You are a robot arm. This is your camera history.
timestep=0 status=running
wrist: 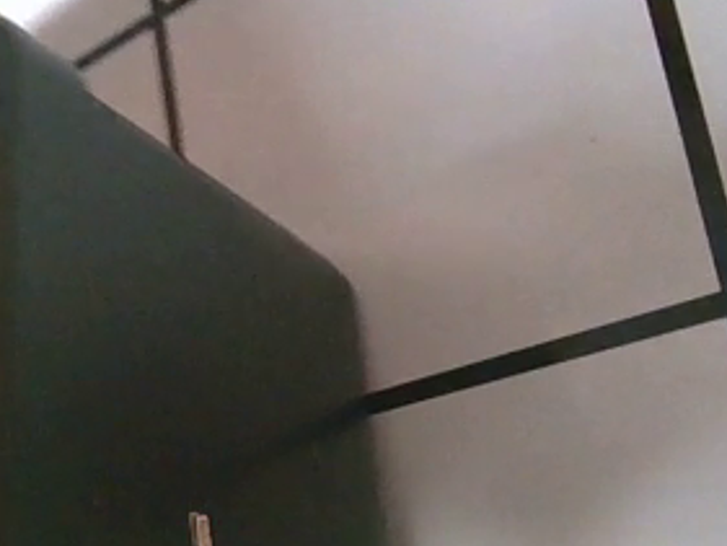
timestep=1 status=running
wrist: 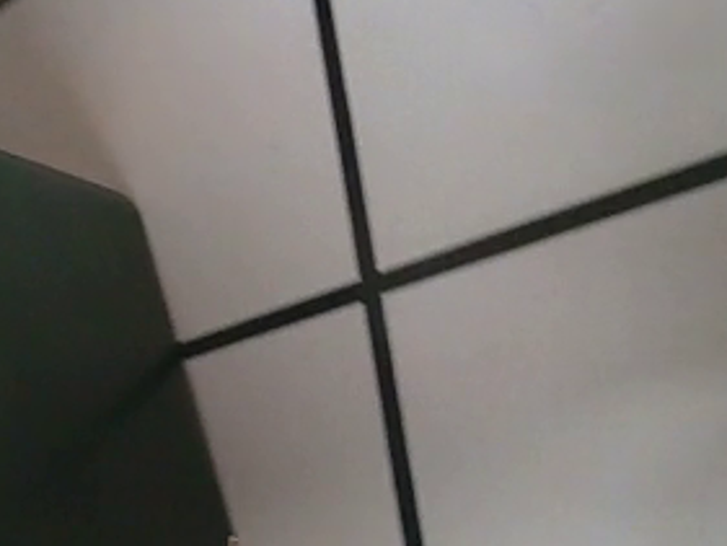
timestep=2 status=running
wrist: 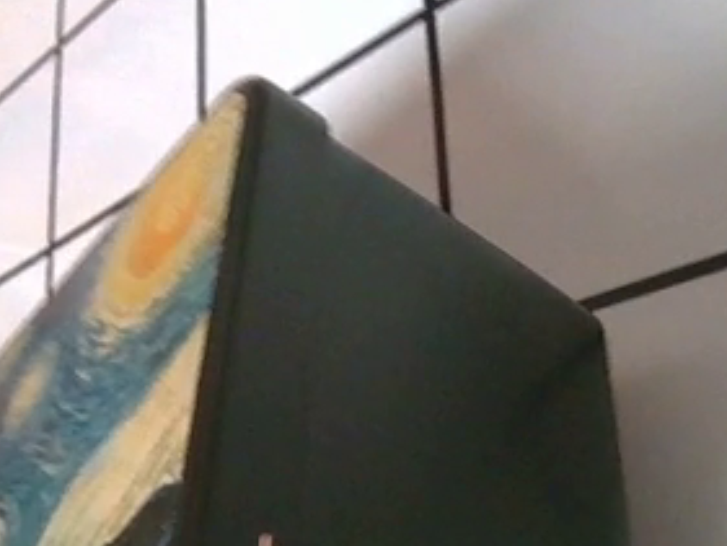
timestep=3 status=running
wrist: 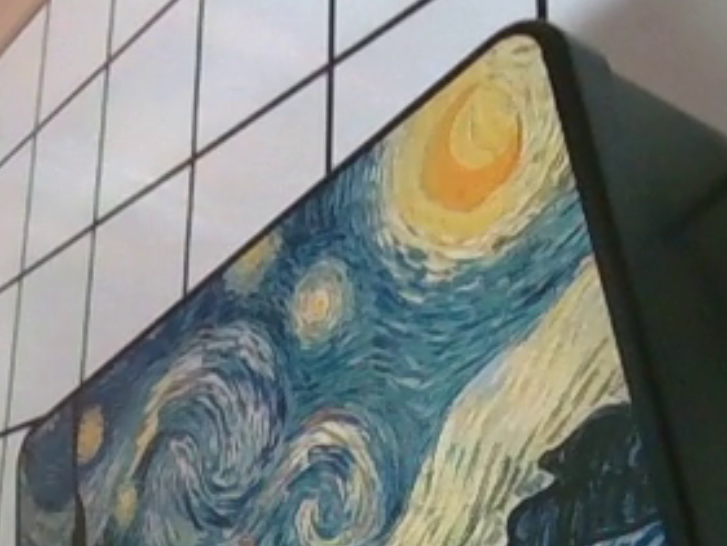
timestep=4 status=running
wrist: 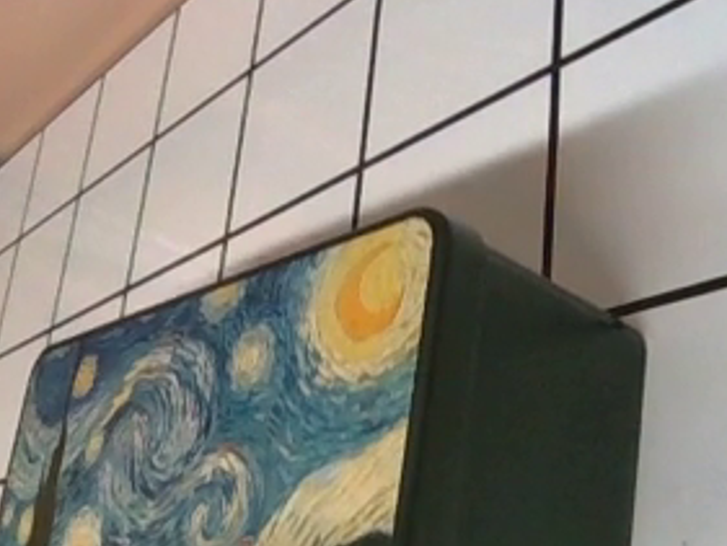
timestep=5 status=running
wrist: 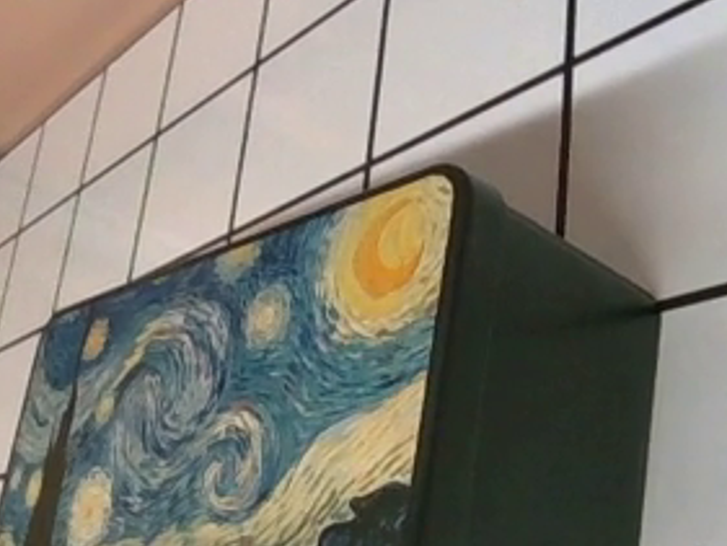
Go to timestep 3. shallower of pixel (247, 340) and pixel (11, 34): pixel (247, 340)
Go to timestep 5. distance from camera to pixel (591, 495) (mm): 268
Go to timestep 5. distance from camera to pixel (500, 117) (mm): 391
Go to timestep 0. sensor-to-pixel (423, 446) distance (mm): 179
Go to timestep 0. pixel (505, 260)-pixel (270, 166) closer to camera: pixel (505, 260)
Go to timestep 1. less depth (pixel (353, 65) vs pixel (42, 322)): pixel (42, 322)
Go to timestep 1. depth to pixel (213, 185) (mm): 202
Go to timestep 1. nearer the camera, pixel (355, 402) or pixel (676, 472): pixel (676, 472)
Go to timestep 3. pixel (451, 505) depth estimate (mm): 187
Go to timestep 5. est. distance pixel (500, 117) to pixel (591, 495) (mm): 167
